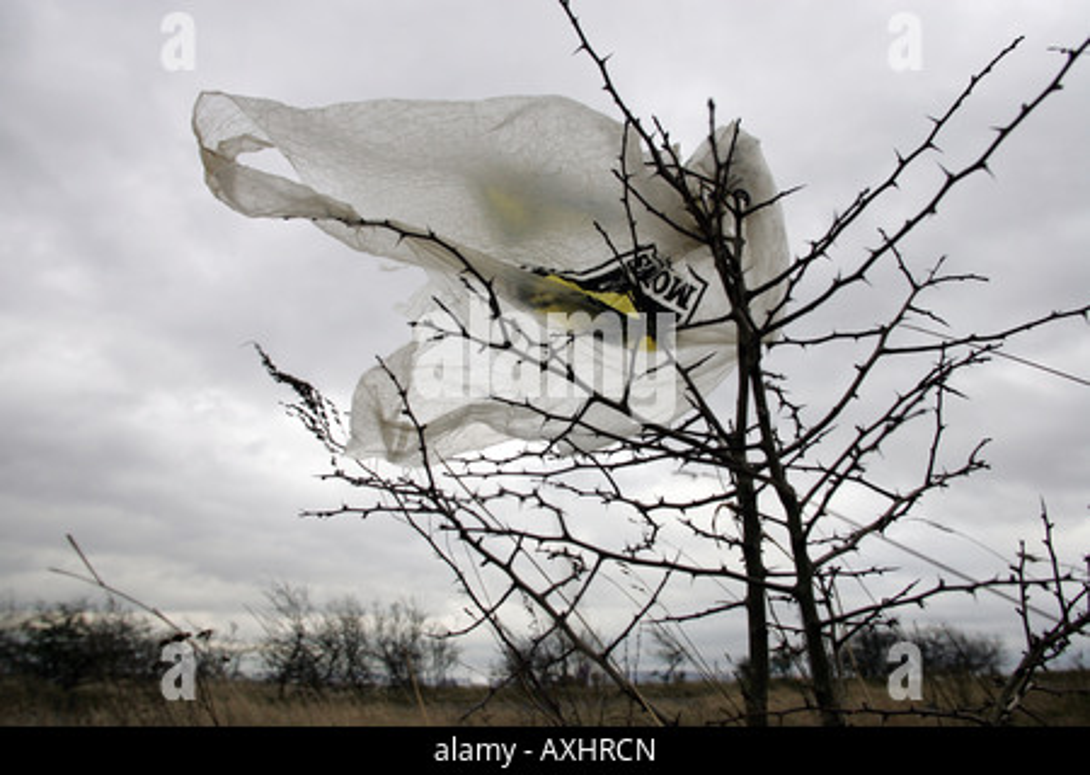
(1) Give me the depth of the plastic carrier bag at pixel 509,262. Tell me briefly.
Solution: Depth: 69.7 cm.
(2) Estimate the camera's range to the point at 597,289. Tell me briefly.
Solution: Around 68.5 cm.
(3) how far away is the point at 500,190 from the camera in this shot
Tell me briefly.
Solution: Estimated at 69.8 cm.
(4) Say the depth of the point at 512,294. Tell me briefly.
Solution: Roughly 68.5 cm.
(5) Roughly how far is the plastic carrier bag at pixel 509,262 from the point at 572,228 in the actual scene? Tell me briefly.
Solution: approx 5.8 cm
(6) What's the depth to the point at 572,228? Tell me briefly.
Solution: Around 70.7 cm.
(7) Please determine how far apart the point at 500,190 and the point at 597,289 are. Tell me briefly.
Solution: 11.1 cm
